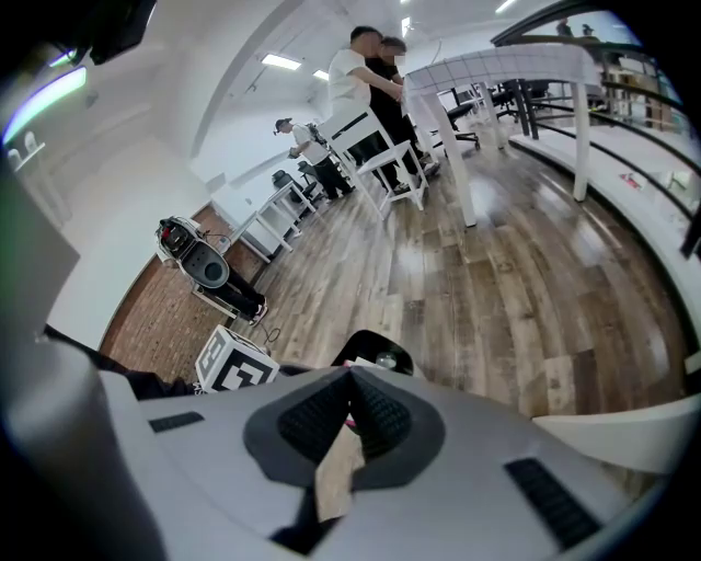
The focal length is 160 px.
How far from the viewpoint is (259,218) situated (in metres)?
2.026

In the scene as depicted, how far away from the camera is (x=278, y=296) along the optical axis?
5.399ft

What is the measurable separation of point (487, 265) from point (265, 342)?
157.4cm

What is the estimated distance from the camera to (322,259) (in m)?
1.556

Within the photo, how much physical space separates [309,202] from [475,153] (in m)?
2.930

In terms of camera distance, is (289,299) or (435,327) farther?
(289,299)

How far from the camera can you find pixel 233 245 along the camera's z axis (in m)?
2.330

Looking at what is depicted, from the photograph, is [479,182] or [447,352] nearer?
[447,352]

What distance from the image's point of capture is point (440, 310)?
0.617m

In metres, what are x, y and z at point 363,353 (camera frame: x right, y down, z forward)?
(0.035, 0.217, 0.509)

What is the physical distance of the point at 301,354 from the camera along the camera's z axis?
932 millimetres

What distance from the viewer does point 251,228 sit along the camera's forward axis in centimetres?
248.7

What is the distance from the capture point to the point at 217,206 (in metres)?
2.069

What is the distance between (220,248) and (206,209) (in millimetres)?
1183

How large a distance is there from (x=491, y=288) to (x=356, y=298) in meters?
0.665

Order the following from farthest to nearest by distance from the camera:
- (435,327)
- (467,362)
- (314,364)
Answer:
(314,364), (435,327), (467,362)

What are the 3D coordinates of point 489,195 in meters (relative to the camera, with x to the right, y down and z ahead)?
(0.864, -0.569, 0.798)
